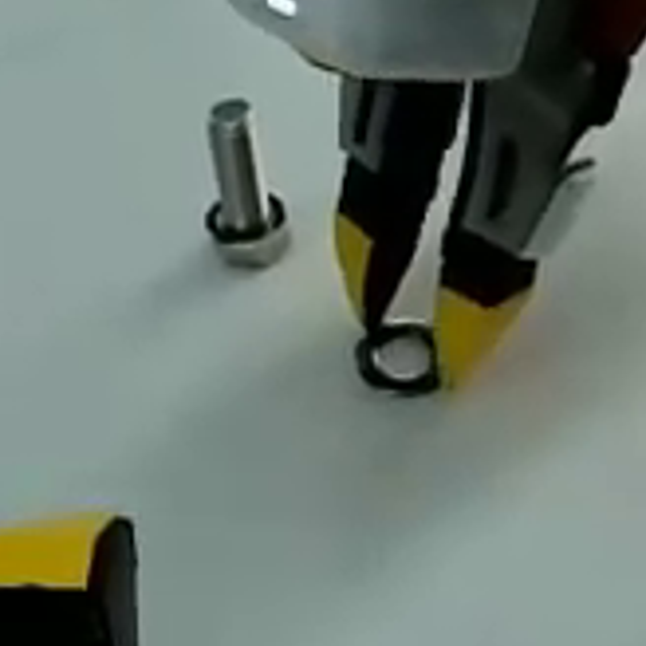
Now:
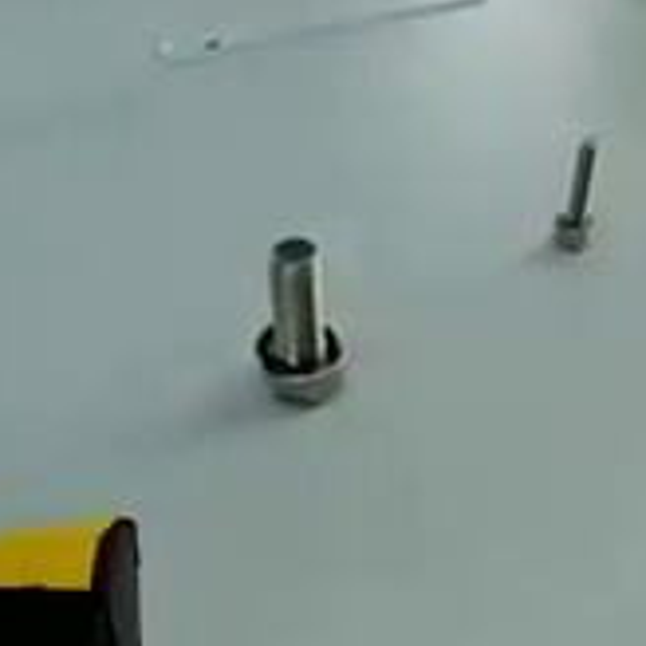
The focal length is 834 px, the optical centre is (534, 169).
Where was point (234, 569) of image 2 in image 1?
[203, 427]
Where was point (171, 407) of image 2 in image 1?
[127, 289]
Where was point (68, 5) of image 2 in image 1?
out of view
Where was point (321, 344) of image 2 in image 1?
[265, 209]
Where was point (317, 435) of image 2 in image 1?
[269, 293]
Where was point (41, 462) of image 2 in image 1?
[9, 361]
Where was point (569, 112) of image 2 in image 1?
out of view
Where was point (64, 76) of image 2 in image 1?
out of view
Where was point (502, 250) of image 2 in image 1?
hidden
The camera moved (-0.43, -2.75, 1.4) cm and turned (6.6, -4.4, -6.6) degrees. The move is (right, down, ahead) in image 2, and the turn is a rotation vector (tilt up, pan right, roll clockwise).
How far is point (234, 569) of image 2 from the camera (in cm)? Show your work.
Same point in image 1: (203, 427)
Lens distortion: too large to triangulate
Estimated depth ≈ 23.8 cm
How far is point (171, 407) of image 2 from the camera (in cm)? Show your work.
Same point in image 1: (127, 289)
Lens distortion: too large to triangulate
Estimated depth ≈ 29.2 cm
